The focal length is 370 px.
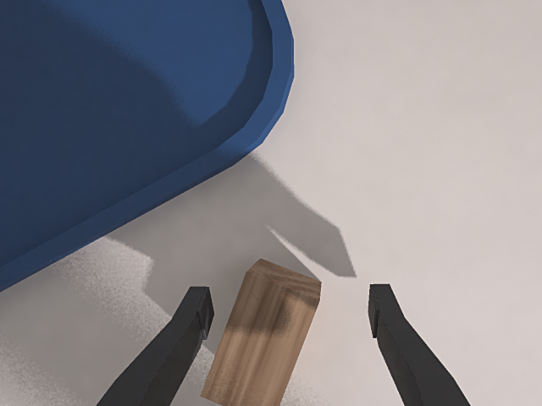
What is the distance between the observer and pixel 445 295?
15.6 cm

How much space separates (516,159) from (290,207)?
3.95 inches

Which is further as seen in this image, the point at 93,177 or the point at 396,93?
the point at 93,177

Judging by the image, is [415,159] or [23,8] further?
[23,8]

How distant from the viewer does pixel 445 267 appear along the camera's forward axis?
0.155 metres

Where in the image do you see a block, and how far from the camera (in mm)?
[262, 337], 140 mm

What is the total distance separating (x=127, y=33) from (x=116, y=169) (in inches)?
2.44

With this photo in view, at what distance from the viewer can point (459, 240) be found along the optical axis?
154mm

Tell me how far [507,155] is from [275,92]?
10.3 centimetres

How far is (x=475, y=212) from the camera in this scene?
0.499ft

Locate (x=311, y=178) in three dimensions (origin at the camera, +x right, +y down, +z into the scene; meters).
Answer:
(0.018, -0.011, 0.164)

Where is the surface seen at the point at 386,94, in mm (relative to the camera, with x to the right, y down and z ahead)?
(51, -48, 157)

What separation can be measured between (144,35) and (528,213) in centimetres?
18.7

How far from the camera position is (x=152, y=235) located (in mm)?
177

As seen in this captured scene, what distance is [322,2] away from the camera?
0.160 m

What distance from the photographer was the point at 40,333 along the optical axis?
188mm

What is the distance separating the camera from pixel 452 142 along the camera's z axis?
15.3 centimetres
